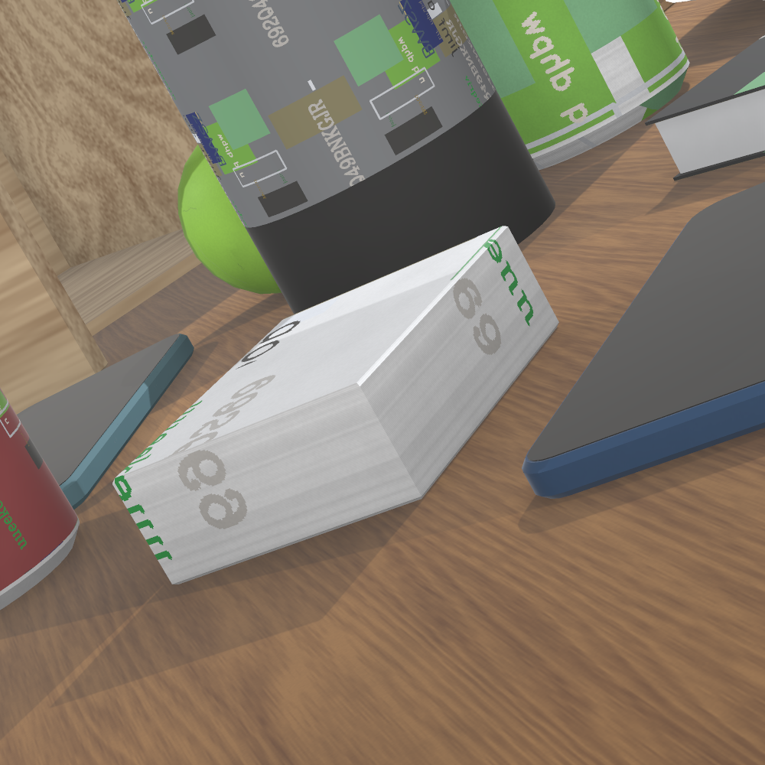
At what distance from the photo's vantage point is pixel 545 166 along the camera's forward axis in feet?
2.387

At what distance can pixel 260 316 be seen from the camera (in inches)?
29.47

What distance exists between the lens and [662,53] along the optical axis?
0.718 meters

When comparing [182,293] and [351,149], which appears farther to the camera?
[182,293]

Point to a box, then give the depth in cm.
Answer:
(340,410), 44.5 cm

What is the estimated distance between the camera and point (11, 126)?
3.668 ft

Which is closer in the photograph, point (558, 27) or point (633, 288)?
point (633, 288)

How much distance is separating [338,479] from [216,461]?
1.13 inches

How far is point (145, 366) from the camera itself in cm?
72.3

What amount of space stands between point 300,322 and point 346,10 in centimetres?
12.0

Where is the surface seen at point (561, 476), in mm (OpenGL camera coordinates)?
(33, -17, -398)

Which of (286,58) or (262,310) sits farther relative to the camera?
(262,310)

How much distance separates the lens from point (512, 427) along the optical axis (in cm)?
46.2

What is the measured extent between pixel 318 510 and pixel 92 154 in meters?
0.648

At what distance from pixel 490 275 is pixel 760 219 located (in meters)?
0.064

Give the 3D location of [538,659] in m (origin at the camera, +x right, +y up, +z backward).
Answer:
(0.024, -0.043, -0.336)

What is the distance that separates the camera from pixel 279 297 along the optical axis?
76.5 cm

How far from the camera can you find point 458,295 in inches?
19.13
